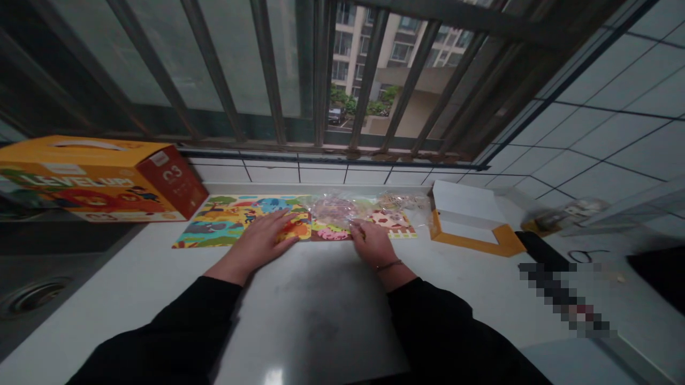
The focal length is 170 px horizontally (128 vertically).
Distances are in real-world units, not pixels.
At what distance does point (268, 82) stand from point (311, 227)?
0.455 metres

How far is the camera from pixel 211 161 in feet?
1.498

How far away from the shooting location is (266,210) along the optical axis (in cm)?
51.5

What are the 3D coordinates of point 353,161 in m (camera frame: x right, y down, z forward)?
(0.018, -0.129, 0.524)

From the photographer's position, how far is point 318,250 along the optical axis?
0.417 metres

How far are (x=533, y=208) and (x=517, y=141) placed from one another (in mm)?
354

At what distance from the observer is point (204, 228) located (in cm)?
43.5

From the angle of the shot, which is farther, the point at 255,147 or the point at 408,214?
the point at 408,214

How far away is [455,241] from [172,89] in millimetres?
801

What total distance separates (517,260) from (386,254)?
372mm

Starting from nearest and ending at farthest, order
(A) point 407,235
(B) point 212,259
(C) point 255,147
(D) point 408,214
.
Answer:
(B) point 212,259 < (C) point 255,147 < (A) point 407,235 < (D) point 408,214

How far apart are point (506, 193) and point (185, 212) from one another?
113.7cm

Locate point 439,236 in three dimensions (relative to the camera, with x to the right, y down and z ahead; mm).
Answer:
(253, 160, 475)

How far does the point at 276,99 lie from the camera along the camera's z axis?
0.378 meters

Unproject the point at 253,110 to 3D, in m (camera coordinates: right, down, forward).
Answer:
(-0.262, -0.308, 0.479)

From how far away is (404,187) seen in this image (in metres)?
0.634

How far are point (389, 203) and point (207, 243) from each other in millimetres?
518

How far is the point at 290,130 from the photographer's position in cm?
55.2

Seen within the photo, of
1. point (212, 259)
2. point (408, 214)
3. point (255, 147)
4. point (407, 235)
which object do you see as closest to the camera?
point (212, 259)

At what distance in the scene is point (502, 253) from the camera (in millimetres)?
457

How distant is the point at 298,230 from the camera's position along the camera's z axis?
47.1 centimetres

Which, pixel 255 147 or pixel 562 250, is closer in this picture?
pixel 255 147
